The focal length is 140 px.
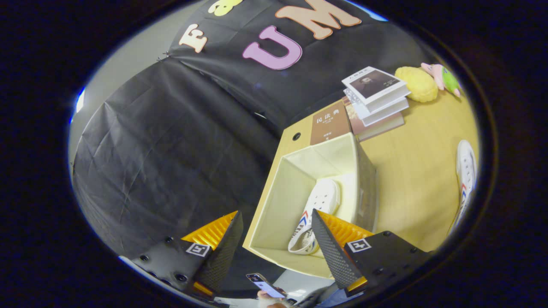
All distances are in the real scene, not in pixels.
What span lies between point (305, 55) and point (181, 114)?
0.820 m

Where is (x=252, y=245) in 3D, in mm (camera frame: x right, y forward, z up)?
(-54, 243, -210)

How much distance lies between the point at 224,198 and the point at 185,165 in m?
0.288

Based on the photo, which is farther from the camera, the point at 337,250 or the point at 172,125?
the point at 172,125

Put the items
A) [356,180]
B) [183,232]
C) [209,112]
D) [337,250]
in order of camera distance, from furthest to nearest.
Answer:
[209,112]
[183,232]
[356,180]
[337,250]

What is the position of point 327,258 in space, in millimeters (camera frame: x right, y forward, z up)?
(39, 78, -89)

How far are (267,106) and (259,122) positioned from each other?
5.85 inches

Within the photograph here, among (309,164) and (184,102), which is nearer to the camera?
(309,164)

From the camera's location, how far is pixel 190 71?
0.702 metres

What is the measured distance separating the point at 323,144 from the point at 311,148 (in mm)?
30

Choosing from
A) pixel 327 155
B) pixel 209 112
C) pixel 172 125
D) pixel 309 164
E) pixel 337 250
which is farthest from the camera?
pixel 209 112

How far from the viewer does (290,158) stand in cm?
35.4

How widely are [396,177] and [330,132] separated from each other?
308mm

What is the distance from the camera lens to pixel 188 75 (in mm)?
700

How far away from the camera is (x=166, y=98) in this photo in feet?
1.974

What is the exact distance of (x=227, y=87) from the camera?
847 mm

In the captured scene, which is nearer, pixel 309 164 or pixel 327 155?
pixel 327 155

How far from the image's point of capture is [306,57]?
1.886ft

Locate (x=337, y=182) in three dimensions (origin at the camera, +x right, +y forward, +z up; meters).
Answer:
(0.161, 0.353, -0.071)

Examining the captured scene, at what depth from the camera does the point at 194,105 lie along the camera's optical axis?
0.726 metres

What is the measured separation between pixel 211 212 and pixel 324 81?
105.4 centimetres

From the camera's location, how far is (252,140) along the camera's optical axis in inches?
36.47

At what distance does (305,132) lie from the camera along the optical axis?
747mm
